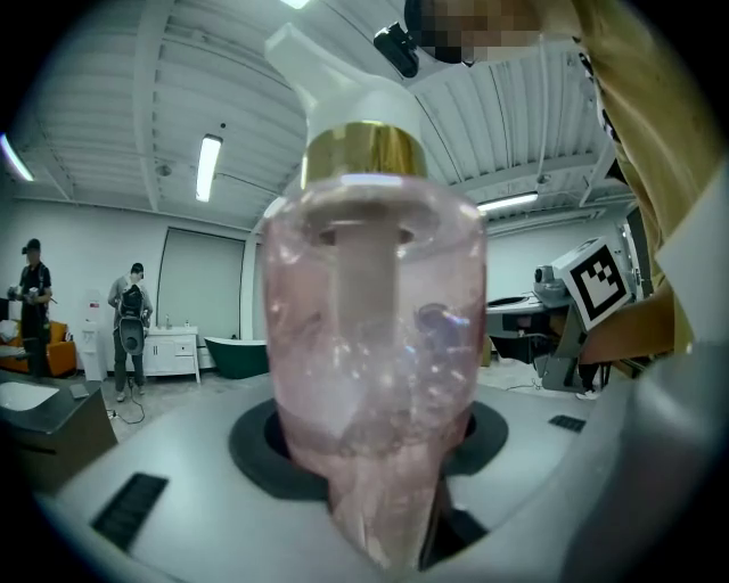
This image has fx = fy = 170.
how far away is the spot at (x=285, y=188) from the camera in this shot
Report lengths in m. 1.988 m.
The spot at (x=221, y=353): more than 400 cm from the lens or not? No.
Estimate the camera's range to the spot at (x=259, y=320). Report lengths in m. 3.150 m.
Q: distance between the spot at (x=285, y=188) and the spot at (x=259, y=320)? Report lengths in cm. 255.8 cm.
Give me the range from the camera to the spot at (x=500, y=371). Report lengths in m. 2.118 m.
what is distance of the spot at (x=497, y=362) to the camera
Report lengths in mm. 2510 mm.
